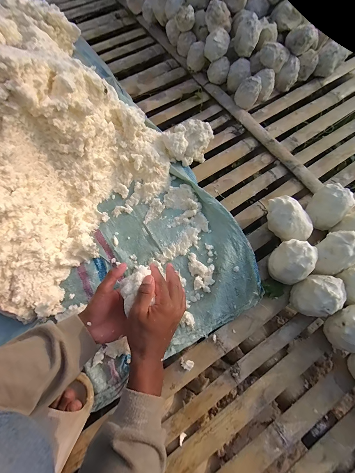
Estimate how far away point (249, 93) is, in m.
0.651
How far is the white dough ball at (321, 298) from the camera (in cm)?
47.0
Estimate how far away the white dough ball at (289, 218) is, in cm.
53.7
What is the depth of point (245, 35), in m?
0.623
